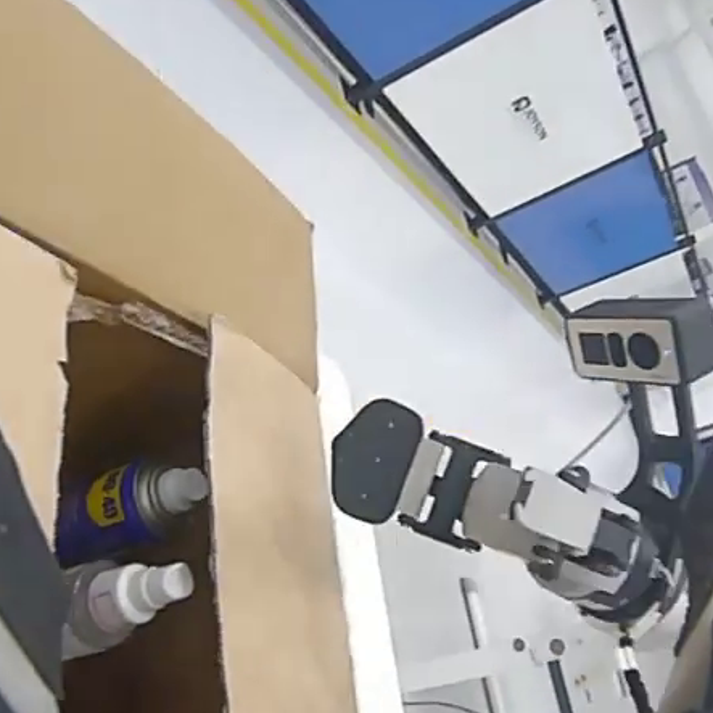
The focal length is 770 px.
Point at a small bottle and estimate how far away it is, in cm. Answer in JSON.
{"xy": [111, 597], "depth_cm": 32.8}
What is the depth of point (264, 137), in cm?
249.8
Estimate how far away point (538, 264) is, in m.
5.18
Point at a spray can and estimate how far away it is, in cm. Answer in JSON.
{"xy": [132, 504], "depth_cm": 39.2}
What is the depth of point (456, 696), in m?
2.16
